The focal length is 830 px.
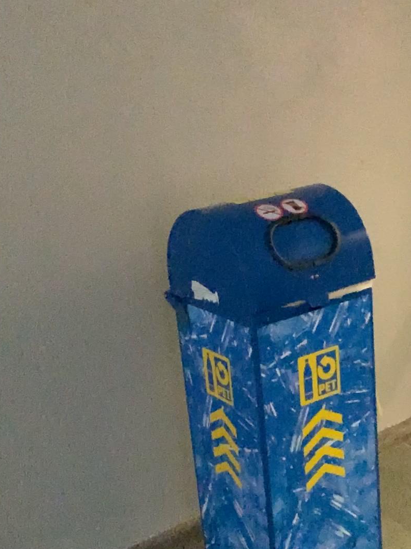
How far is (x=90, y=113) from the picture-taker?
214 centimetres

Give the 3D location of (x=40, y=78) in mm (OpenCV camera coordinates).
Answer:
(-393, -465, 2048)

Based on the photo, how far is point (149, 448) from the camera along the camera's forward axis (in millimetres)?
2403

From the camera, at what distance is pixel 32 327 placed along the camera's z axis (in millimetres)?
2139

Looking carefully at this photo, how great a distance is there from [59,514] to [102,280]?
660 mm

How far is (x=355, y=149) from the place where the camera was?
106 inches

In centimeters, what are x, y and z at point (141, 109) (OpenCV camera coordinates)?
(-17, -43, 222)

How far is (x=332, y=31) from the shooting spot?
2541 mm

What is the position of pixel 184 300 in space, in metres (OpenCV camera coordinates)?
(-0.05, 0.07, 2.05)

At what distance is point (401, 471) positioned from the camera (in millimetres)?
2794

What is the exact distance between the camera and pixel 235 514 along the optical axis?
2.11m

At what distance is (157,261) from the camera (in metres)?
2.32

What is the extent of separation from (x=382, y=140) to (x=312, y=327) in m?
1.04

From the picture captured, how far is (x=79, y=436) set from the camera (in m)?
2.27

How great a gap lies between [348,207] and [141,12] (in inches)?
28.4

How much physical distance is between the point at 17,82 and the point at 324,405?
1.06 meters
